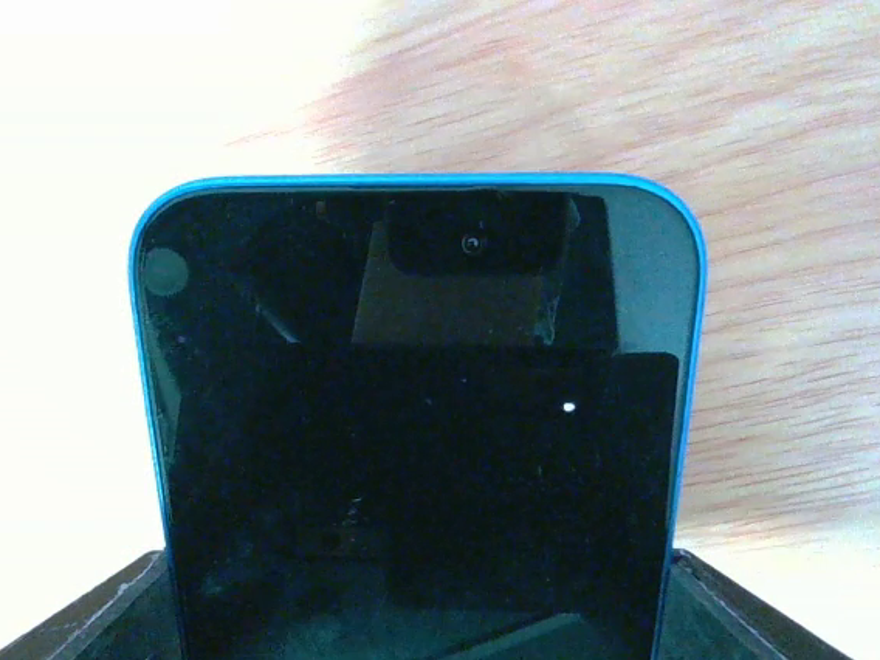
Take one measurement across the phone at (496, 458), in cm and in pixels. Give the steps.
Real size ≈ 6.9 cm
Edges: (156, 460), (681, 458)
Size in pixels = √((681 − 156)² + (460 − 458)²) = 525 px
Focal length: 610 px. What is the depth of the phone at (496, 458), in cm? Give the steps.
Distance from the camera = focal length × real size / size in pixels = 610 × 6.9 / 525 = 8.0 cm
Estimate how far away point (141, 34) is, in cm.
11.4
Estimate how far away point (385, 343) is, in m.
0.08
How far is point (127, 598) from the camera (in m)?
0.07
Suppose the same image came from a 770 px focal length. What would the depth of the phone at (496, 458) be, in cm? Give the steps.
Distance from the camera = focal length × real size / size in pixels = 770 × 6.9 / 525 = 10.1 cm
